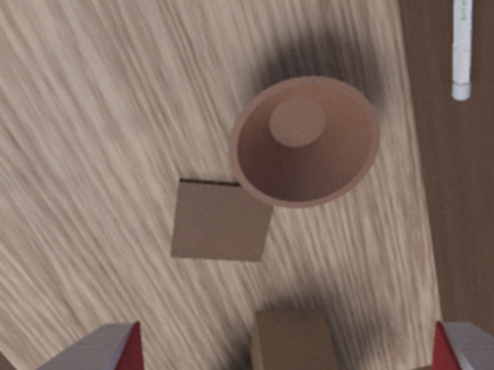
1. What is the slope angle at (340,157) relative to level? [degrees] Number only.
51
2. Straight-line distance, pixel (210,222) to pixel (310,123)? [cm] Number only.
9
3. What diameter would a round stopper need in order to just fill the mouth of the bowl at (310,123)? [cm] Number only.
7
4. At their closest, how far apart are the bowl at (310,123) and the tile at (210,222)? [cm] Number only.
2
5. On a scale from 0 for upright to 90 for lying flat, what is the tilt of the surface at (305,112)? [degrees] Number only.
90
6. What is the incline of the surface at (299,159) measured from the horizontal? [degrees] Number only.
51
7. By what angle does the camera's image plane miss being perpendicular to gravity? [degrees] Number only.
36
